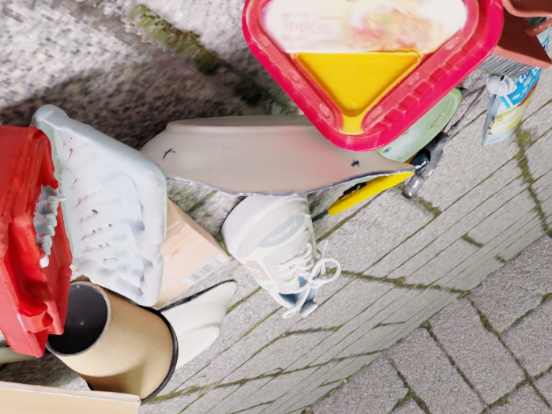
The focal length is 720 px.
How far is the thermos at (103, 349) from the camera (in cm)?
62.9
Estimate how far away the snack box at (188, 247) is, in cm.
61.9
